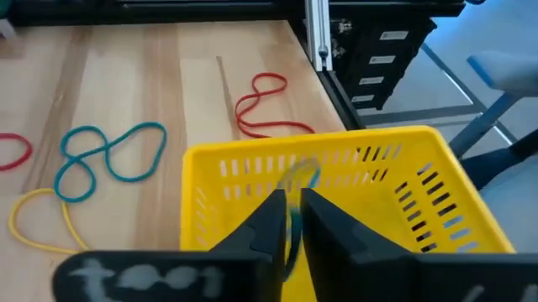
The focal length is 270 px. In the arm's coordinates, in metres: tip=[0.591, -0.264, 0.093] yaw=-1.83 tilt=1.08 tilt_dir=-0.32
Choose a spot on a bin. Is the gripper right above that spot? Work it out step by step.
Bin: pixel (336, 168)
Where the gripper would land: (271, 270)
Offset right in the image: about 0.039 m
Offset up in the image: about 0.055 m
Image right, in the arm's axes = (cos(yaw), sin(yaw)) = (cos(-1.83), sin(-1.83)) = (-0.256, -0.967)
Image up, in the arm's axes = (-sin(yaw), cos(yaw)) = (0.967, -0.256)
Move = offset right * image right + offset up * image up = 0.039 * (-0.256, -0.967) + 0.055 * (0.967, -0.256) = (0.043, -0.052) m
New position = tip + move = (0.591, -0.264) + (0.043, -0.052) = (0.634, -0.316) m
Distance to move = sqrt(0.043^2 + (-0.052)^2) = 0.067 m
Lined up (within 0.02 m)? 0.067 >= 0.02, so no
